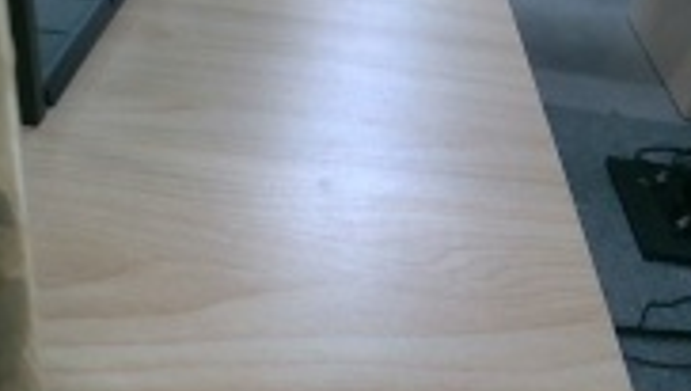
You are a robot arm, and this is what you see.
What's the z-distance of the point at (176, 184) from the camera?
[1] 0.287 m
[2] 0.158 m

1

What's the z-distance of the point at (195, 381) from the camera?
[1] 0.398 m
[2] 0.216 m

2

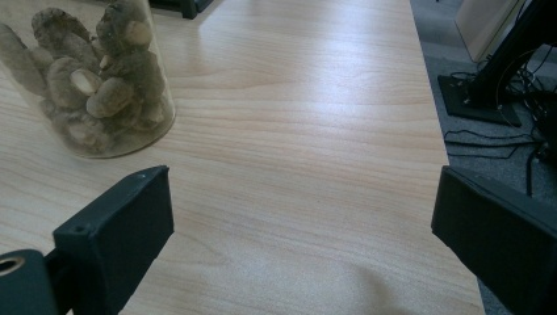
What's the z-distance of the point at (310, 67) from the camera?
[1] 0.867 m
[2] 0.430 m
[3] 0.213 m

3

What's the z-distance of the point at (281, 229) from the camera?
[1] 0.128 m
[2] 0.263 m
[3] 0.062 m

1

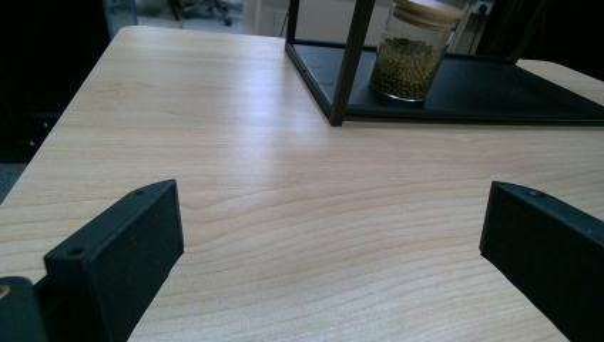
What's the z-distance of the point at (32, 136) from the camera?
[1] 1.109 m
[2] 3.873 m
[3] 2.072 m
[4] 7.238 m

1

What's the z-distance of the point at (470, 314) from the camera?
[1] 0.142 m
[2] 0.312 m
[3] 0.065 m
[4] 0.685 m

1

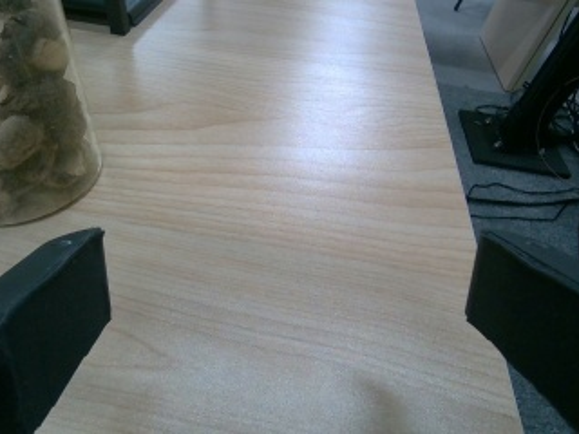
What's the z-distance of the point at (567, 391) from the camera?
[1] 0.134 m
[2] 0.243 m
[3] 0.074 m
[4] 0.439 m

3

What's the z-distance of the point at (94, 190) from the camera?
[1] 0.156 m
[2] 0.220 m

1

